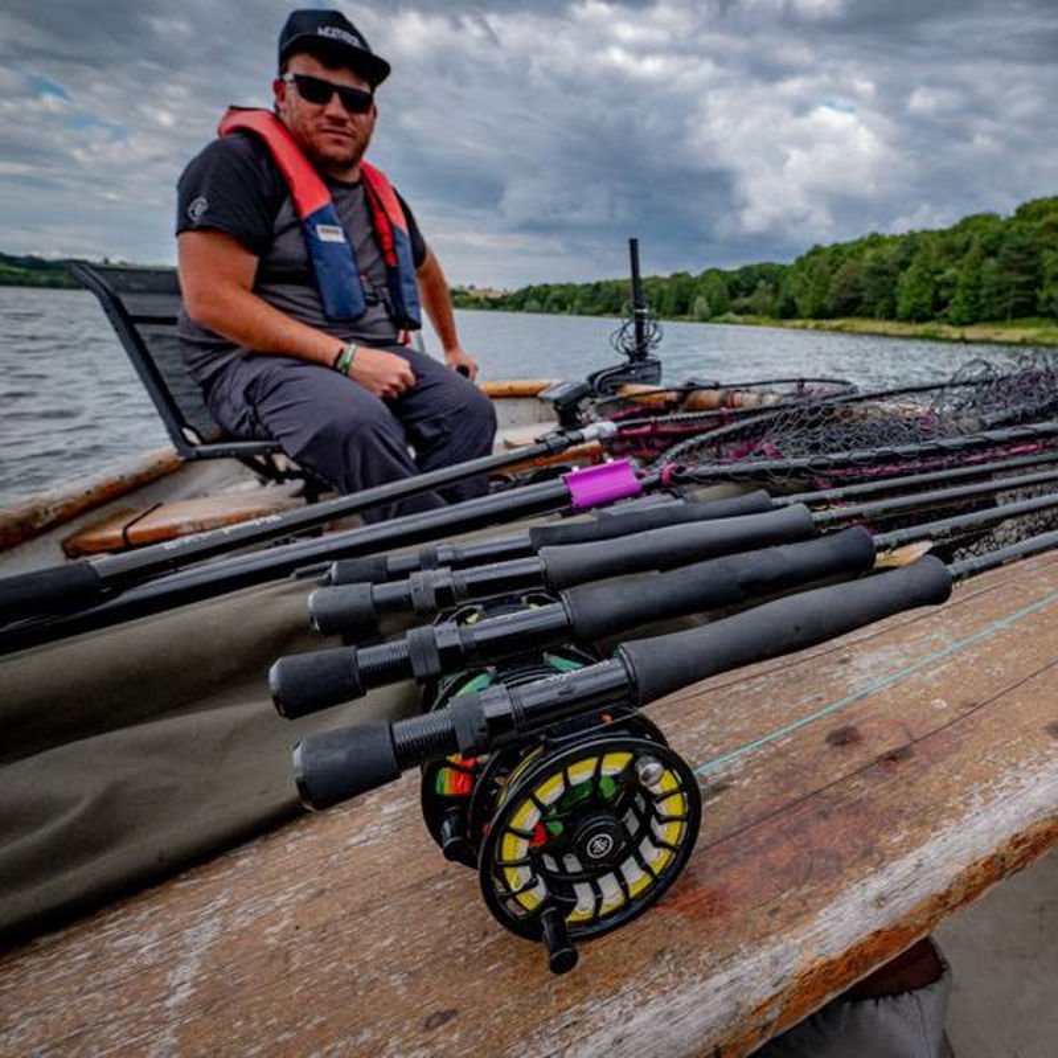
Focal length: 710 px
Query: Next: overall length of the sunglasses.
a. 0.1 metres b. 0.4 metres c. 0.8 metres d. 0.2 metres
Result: d
